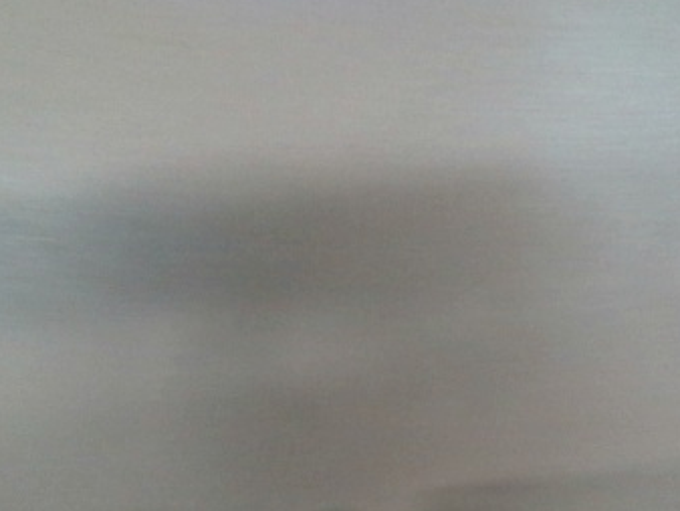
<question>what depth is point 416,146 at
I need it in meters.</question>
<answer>The image puts point 416,146 at a depth of 0.165 m.</answer>
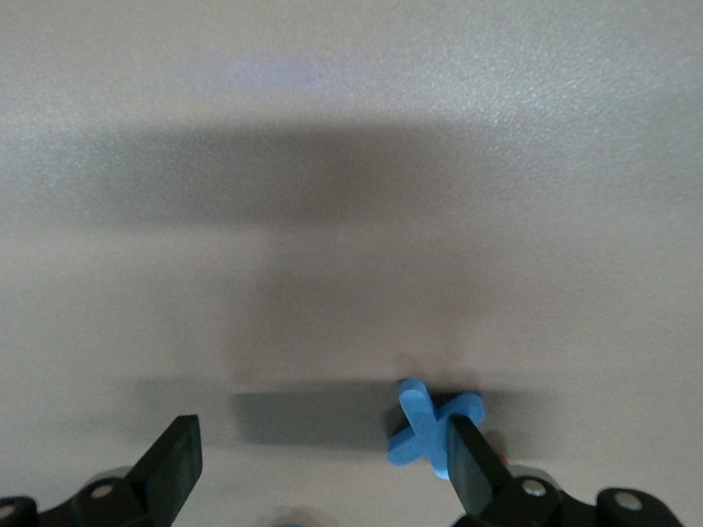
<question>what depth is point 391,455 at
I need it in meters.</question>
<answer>The image puts point 391,455 at a depth of 0.148 m.</answer>
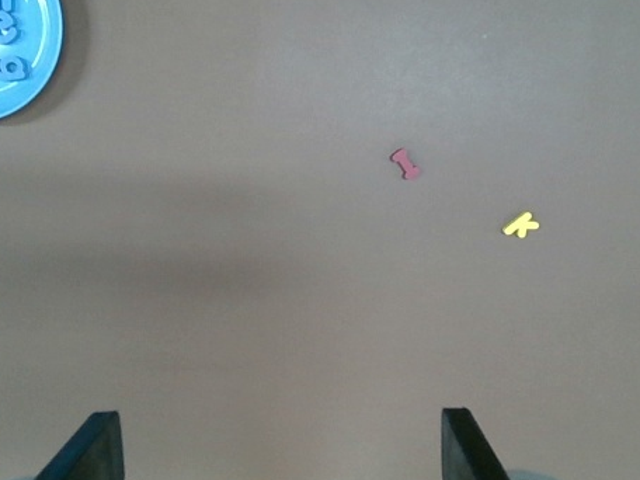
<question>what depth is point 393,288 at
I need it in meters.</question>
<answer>The image puts point 393,288 at a depth of 0.602 m.</answer>
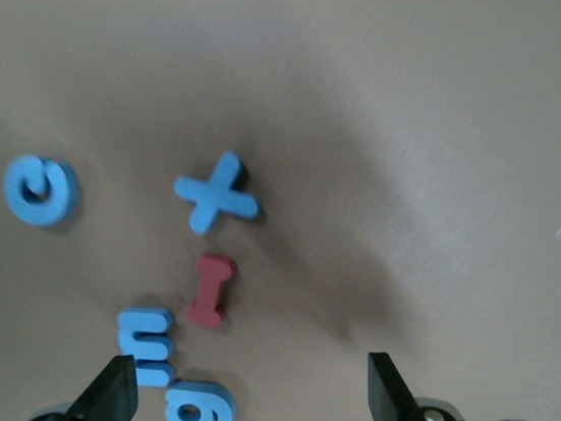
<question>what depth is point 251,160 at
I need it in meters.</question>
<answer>The image puts point 251,160 at a depth of 0.174 m.</answer>
